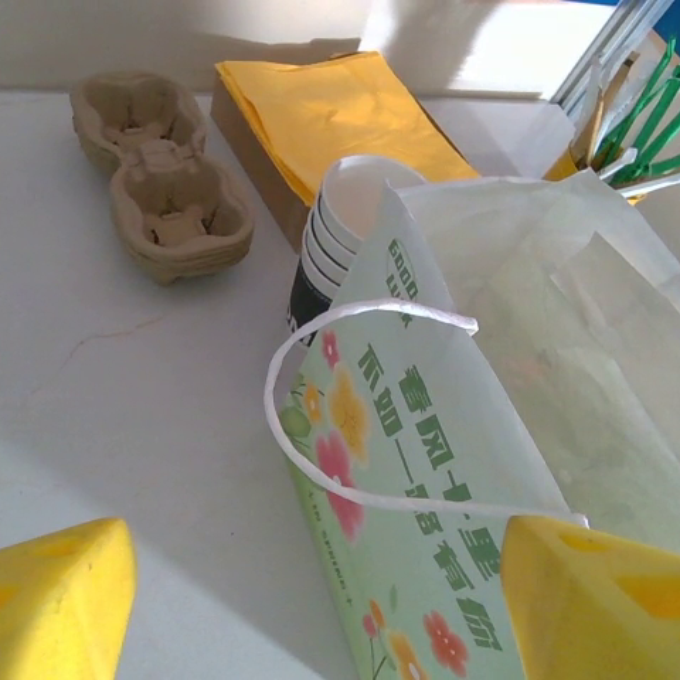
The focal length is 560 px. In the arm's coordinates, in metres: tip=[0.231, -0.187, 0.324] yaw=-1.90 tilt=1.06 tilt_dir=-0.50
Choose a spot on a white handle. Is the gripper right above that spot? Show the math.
White handle: at (403, 305)
Spot straight below the gripper: (173, 662)
Gap right in the image ≈ 0.043 m
Gap up in the image ≈ 0.089 m
Image right, in the arm's axes = (cos(yaw), sin(yaw)) = (cos(-1.90), sin(-1.90)) = (-0.323, -0.946)
Image up, in the arm's axes = (-sin(yaw), cos(yaw)) = (0.946, -0.323)
Move = gap right * image right + gap up * image up = 0.043 * (-0.323, -0.946) + 0.089 * (0.946, -0.323) = (0.070, -0.069) m
New position = tip + move = (0.231, -0.187) + (0.070, -0.069) = (0.301, -0.256) m
Distance to move = sqrt(0.070^2 + (-0.069)^2) = 0.098 m
Lined up (within 0.02 m)? 0.098 >= 0.02, so no
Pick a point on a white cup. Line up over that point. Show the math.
White cup: at (353, 184)
Spot straight below the gripper: (173, 662)
Gap right in the image ≈ 0.071 m
Gap up in the image ≈ 0.269 m
Image right, in the arm's axes = (cos(yaw), sin(yaw)) = (cos(-1.90), sin(-1.90)) = (-0.323, -0.946)
Image up, in the arm's axes = (-sin(yaw), cos(yaw)) = (0.946, -0.323)
Move = gap right * image right + gap up * image up = 0.071 * (-0.323, -0.946) + 0.269 * (0.946, -0.323) = (0.232, -0.154) m
New position = tip + move = (0.231, -0.187) + (0.232, -0.154) = (0.463, -0.341) m
Distance to move = sqrt(0.232^2 + (-0.154)^2) = 0.278 m
Already lined up (within 0.02 m)? 0.278 >= 0.02, so no
